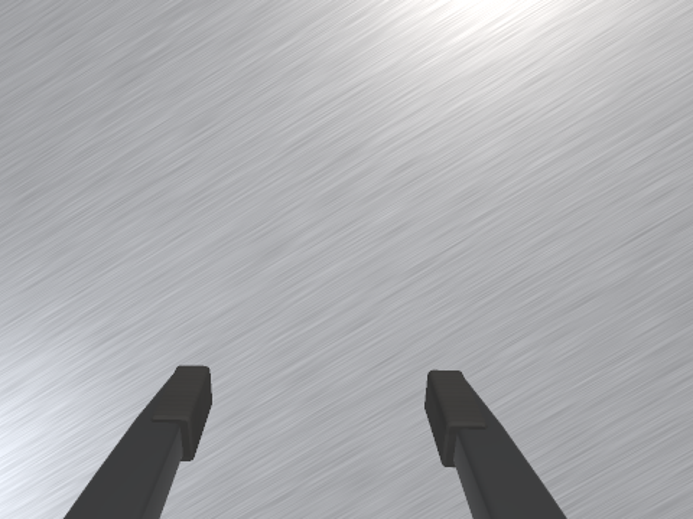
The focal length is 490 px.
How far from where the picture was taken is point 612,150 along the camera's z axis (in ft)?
0.649

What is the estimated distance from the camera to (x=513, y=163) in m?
0.197

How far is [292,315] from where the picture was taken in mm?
193

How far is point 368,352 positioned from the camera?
19.3 cm

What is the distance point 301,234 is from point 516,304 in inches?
3.42

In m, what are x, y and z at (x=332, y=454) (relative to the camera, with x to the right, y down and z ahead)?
(-0.006, 0.076, 0.191)

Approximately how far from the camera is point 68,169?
0.641 feet

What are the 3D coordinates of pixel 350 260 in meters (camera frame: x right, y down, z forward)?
(0.001, 0.000, 0.195)

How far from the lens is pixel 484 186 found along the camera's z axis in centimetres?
19.7

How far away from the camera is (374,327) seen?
7.62 inches

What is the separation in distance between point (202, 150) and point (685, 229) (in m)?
0.188

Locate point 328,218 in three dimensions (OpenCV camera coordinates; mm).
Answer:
(-7, -16, 195)

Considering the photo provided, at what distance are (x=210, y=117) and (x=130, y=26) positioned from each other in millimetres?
52

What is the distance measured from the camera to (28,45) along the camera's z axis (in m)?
0.198

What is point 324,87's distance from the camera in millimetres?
198

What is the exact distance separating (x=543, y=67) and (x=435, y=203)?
68mm
